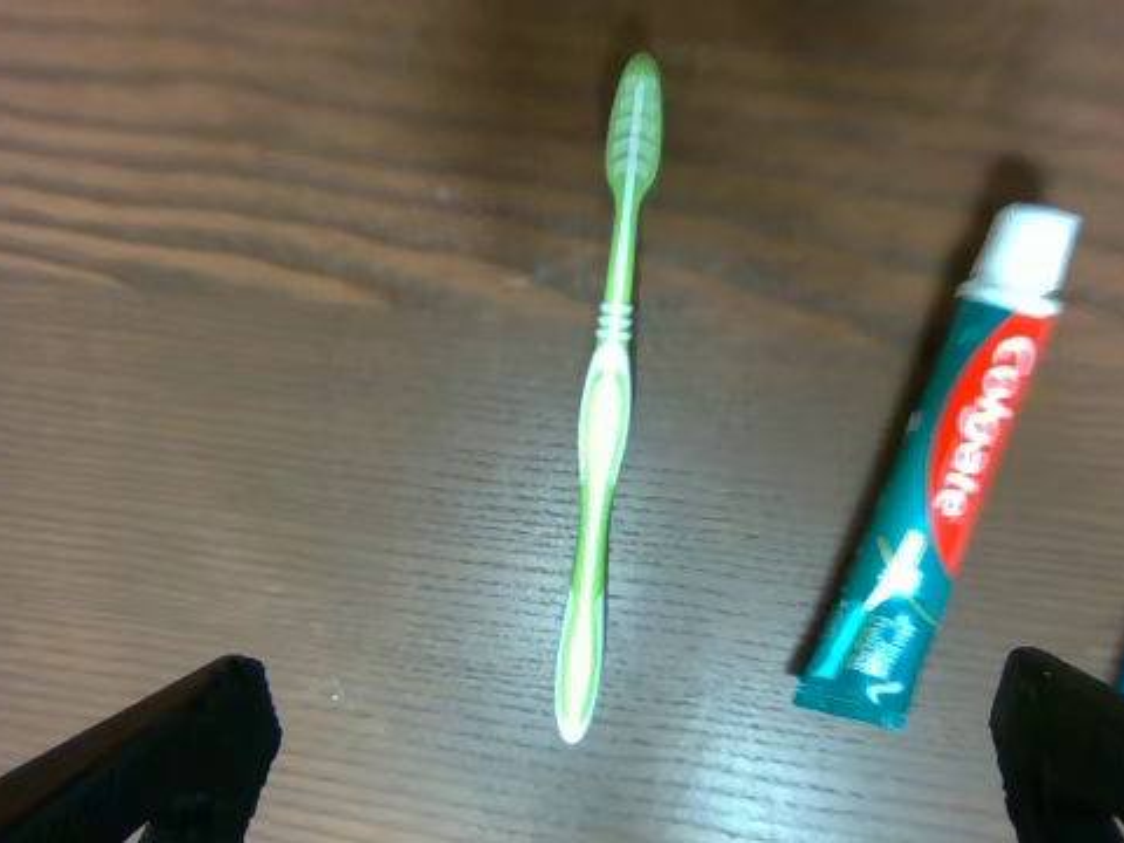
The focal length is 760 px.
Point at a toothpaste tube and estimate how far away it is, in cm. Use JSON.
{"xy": [860, 675], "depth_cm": 20.8}
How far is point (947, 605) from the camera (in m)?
0.22
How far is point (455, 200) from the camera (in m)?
0.20
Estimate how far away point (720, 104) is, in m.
0.19
